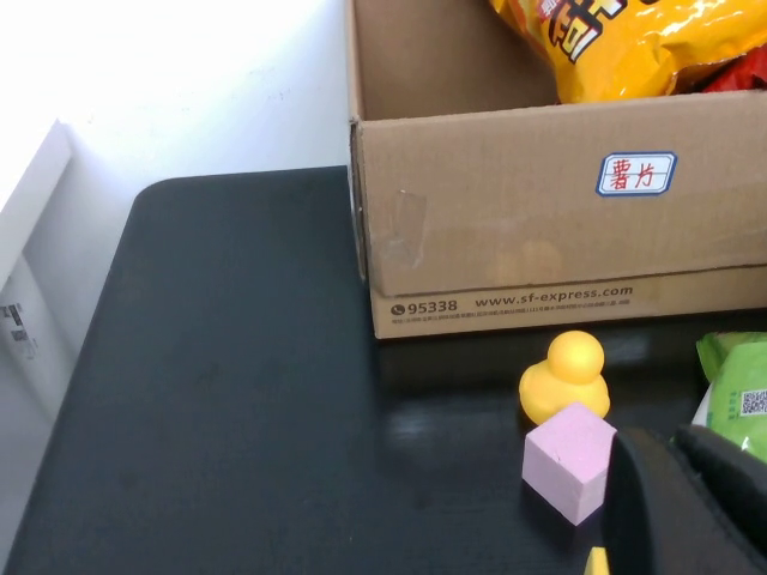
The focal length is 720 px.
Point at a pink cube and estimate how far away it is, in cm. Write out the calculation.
Pixel: (569, 461)
Endpoints: (540, 496), (606, 423)
Size in pixels = √((606 - 540)² + (496 - 423)²) = 98 px
True size ≈ 4.8 cm
Depth = focal length · true size / size in pixels = 720 · 4.8 / 98 = 35.3 cm
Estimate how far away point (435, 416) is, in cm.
39.7
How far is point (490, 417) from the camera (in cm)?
39.4
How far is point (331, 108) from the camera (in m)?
0.581
